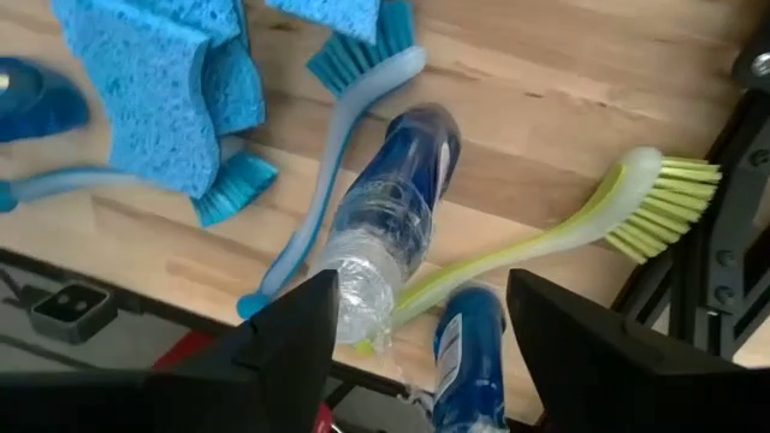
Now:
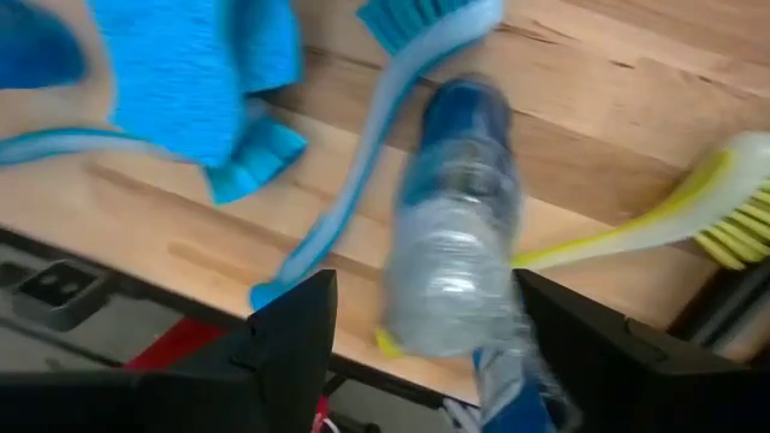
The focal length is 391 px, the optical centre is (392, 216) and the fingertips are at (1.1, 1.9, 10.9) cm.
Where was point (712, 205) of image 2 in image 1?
[616, 209]
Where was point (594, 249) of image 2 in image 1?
[530, 251]
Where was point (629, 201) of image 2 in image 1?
[555, 209]
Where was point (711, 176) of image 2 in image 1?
[613, 185]
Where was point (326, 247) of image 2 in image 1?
[300, 258]
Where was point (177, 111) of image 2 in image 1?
[162, 152]
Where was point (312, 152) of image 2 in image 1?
[283, 178]
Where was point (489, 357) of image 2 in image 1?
[442, 349]
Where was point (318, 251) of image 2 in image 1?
[294, 263]
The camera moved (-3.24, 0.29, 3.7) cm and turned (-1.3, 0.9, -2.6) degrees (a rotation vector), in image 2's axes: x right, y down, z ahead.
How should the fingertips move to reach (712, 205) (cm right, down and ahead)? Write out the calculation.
Match in image 1: (616, 209)
Lens distortion: small
Corrected for the turn = (616, 209) rotated by (1.3, -0.9, 2.6) degrees = (608, 210)
Parallax in x = 608 - 712 = -104 px
Pixels from centre = 608 - 392 = 216 px
Depth = (focal length * move right - pixels from centre * move ahead) / parallax = (391 * (-3.24) - 216 * 3.7) / (-104) = (-1266.84 - 799.2) / (-104) = -2066.04 / (-104) = 19.9 cm
Right of the camera ≈ 16.5 cm
Down from the camera ≈ -0.6 cm
From the fingertips = (right, down, depth) - fingertips = (16.5, -0.6, 19.9) - (1.1, 1.9, 10.9) = (15.4, -2.5, 9.0) cm
Between the fingers? no
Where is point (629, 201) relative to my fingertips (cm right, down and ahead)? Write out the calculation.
Match in image 1: (555, 209)
Lens distortion: small
Corrected for the turn = (555, 209) rotated by (1.3, -0.9, 2.6) degrees = (548, 207)
Parallax in x = 548 - 629 = -81 px
Pixels from centre = 548 - 392 = 156 px
Depth = (focal length * move right - pixels from centre * move ahead) / parallax = (391 * (-3.24) - 156 * 3.7) / (-81) = (-1266.84 - 577.2) / (-81) = -1844.04 / (-81) = 22.8 cm
Right of the camera = (x - centre x) * depth / focal length = (629 - 392) * 22.8 / 391 = 13.8 cm
Down from the camera = (y - centre y) * depth / focal length = (201 - 216) * 22.8 / 391 = -0.9 cm
From the fingertips = (right, down, depth) - fingertips = (13.8, -0.9, 22.8) - (1.1, 1.9, 10.9) = (12.7, -2.8, 11.9) cm
Between the fingers? no
